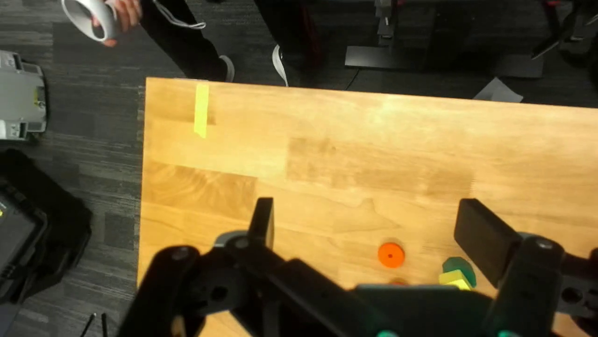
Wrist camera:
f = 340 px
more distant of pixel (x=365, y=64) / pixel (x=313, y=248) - Pixel (x=365, y=64).
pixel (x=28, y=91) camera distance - 156.8 centimeters.
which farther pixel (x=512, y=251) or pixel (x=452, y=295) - Pixel (x=512, y=251).
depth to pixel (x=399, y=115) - 48.7 centimeters.
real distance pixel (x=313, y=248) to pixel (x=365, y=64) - 81.9 centimeters.
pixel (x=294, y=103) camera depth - 53.1 centimeters.
